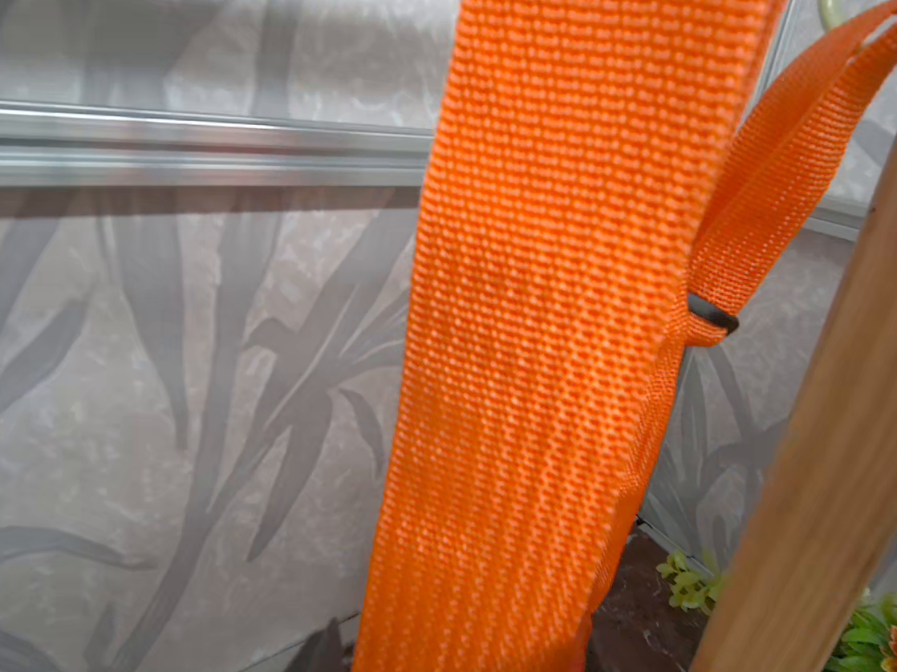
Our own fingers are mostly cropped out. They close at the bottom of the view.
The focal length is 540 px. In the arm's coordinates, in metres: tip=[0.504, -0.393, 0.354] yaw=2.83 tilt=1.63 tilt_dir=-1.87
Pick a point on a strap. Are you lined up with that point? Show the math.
Strap: pixel (529, 289)
Going straight down, the gripper lands at: (462, 656)
Offset right in the picture ≈ 0.002 m
Offset up in the picture ≈ 0.007 m
Picture right, in the arm's axes = (cos(yaw), sin(yaw)) = (cos(2.83), sin(2.83)) = (-0.952, 0.307)
Picture up, in the arm's axes = (-sin(yaw), cos(yaw)) = (-0.307, -0.952)
Move = offset right × picture right + offset up × picture up = 0.002 × (-0.952, 0.307) + 0.007 × (-0.307, -0.952) = (-0.004, -0.006) m
Target = tip + move = (0.504, -0.393) + (-0.004, -0.006) = (0.500, -0.399) m
Distance to move = √((-0.004)² + (-0.006)²) = 0.007 m
Lined up (within 0.02 m)? 0.007 < 0.02, so yes
